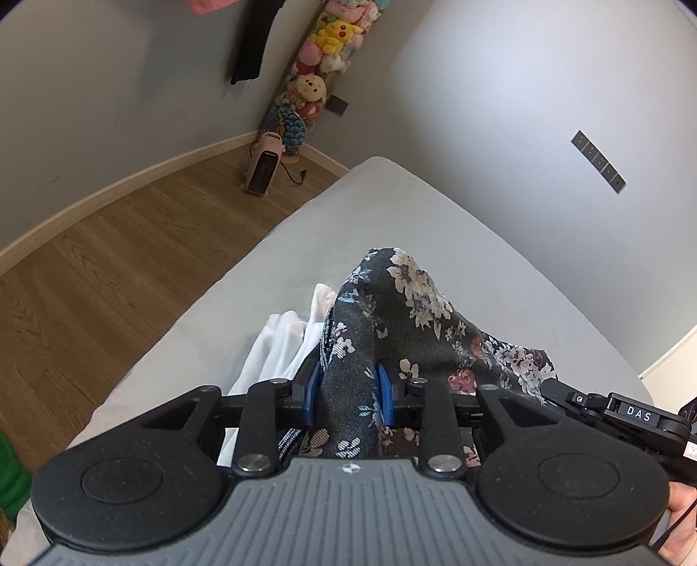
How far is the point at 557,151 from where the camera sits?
1.329 metres

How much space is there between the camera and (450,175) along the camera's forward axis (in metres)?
1.603

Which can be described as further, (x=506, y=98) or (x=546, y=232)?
(x=546, y=232)

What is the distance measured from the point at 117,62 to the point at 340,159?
135.1cm

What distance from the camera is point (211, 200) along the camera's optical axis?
113.6 cm

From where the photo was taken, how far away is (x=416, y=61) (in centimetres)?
132.1

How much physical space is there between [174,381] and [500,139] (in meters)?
1.715

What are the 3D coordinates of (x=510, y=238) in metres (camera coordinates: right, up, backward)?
(0.905, 0.288, -1.666)

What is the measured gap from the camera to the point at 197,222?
40.50 inches

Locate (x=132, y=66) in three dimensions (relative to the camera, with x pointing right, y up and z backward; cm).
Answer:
(-62.4, 63.5, -59.3)

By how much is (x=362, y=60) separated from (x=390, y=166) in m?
0.997

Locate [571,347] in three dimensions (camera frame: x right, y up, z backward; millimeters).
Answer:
(604, -159, -727)

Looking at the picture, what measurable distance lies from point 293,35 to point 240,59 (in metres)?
0.378

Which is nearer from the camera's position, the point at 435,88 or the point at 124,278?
the point at 124,278

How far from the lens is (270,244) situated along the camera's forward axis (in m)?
0.425

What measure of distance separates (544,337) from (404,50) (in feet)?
4.879

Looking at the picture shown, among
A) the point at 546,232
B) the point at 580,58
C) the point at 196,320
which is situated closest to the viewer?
the point at 196,320

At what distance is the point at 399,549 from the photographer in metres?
0.040

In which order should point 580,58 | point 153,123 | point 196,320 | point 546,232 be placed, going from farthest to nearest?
point 546,232
point 580,58
point 153,123
point 196,320

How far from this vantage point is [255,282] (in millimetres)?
371

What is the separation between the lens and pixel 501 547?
3.7 centimetres

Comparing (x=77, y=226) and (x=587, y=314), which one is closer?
(x=77, y=226)

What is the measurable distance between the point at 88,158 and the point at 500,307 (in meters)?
1.190
